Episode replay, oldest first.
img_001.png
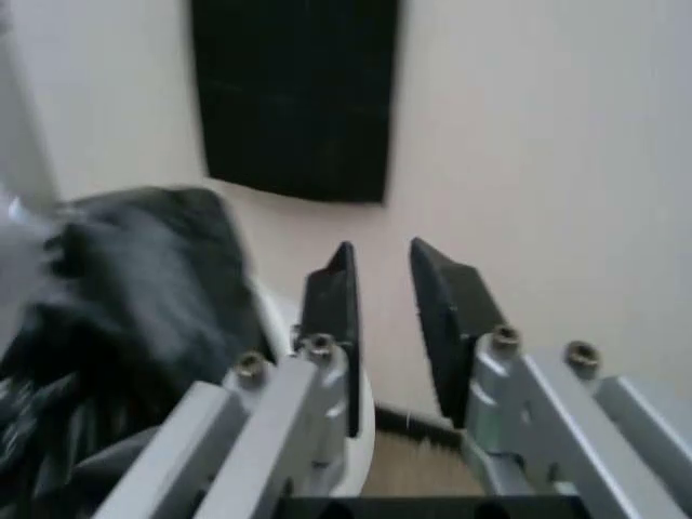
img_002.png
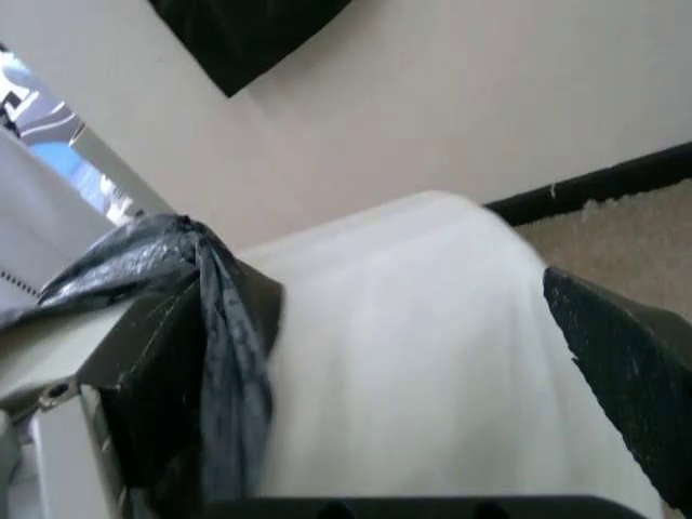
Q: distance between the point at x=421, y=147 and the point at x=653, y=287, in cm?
Roughly 35.2 centimeters
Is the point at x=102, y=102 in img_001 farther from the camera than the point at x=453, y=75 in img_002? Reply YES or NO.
YES
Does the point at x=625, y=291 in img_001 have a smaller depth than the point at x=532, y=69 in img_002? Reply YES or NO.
NO
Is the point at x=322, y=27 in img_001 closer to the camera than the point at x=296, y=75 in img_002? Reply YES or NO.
YES
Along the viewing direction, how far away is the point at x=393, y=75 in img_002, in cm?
Roughly 50.4 centimeters
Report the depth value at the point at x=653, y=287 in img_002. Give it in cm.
Roughly 46.6 centimeters
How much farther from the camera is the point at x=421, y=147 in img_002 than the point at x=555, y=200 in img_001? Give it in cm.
7.7 centimeters
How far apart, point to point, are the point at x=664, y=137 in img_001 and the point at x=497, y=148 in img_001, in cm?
Roughly 19.5 centimeters
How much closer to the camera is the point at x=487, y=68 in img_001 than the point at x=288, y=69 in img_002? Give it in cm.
8.0 centimeters
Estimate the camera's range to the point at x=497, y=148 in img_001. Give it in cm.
Roughly 49.3 centimeters
